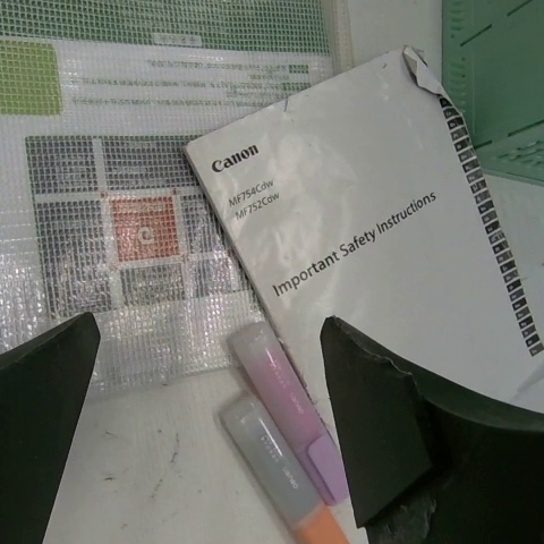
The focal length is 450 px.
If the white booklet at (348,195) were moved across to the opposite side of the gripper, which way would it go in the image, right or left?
left

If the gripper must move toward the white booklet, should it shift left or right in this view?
right

